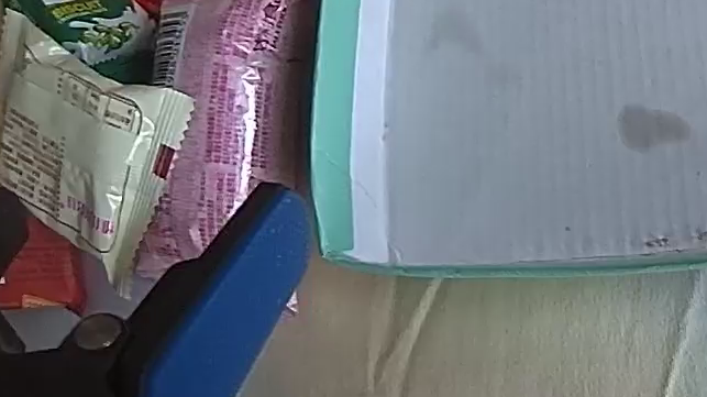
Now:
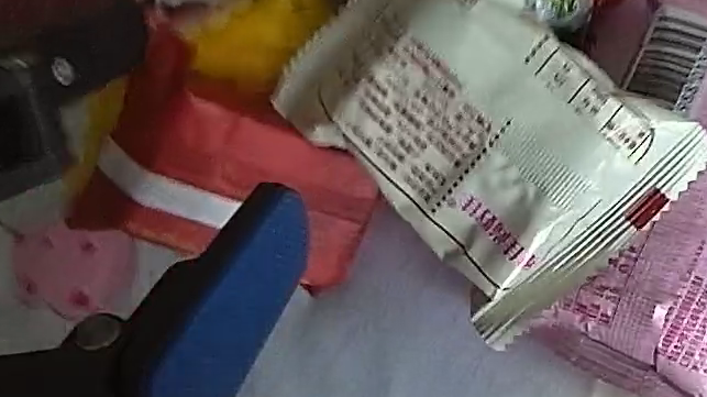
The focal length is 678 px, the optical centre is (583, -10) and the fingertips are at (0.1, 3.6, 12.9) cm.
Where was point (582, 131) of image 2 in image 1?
[96, 125]
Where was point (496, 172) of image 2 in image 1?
[70, 173]
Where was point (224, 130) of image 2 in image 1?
out of view
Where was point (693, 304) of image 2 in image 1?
[213, 221]
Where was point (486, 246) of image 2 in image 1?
[86, 226]
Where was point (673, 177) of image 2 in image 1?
[169, 133]
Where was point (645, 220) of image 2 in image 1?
[166, 170]
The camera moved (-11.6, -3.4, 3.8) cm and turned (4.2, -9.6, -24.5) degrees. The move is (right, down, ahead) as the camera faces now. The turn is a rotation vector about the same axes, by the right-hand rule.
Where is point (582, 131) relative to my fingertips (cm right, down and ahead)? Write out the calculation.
Match in image 1: (96, 125)
Lens distortion: too large to triangulate
Estimated depth ≈ 13.4 cm
Right of the camera = (x - centre x) × depth / focal length = (582 - 583) × 13.4 / 678 = 0.0 cm
Down from the camera = (y - centre y) × depth / focal length = (131 - (-10)) × 13.4 / 678 = 2.8 cm
Offset = (right, down, depth) - fingertips = (0.0, 2.8, 13.4) - (0.1, 3.6, 12.9) = (-0.1, -0.8, 0.5) cm
Between the fingers? maybe
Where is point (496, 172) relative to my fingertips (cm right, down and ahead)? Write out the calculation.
Match in image 1: (70, 173)
Lens distortion: too large to triangulate
Estimated depth ≈ 13.4 cm
Right of the camera = (x - centre x) × depth / focal length = (496 - 583) × 13.4 / 678 = -1.7 cm
Down from the camera = (y - centre y) × depth / focal length = (172 - (-10)) × 13.4 / 678 = 3.6 cm
Offset = (right, down, depth) - fingertips = (-1.7, 3.6, 13.4) - (0.1, 3.6, 12.9) = (-1.8, 0.0, 0.5) cm
Between the fingers? yes
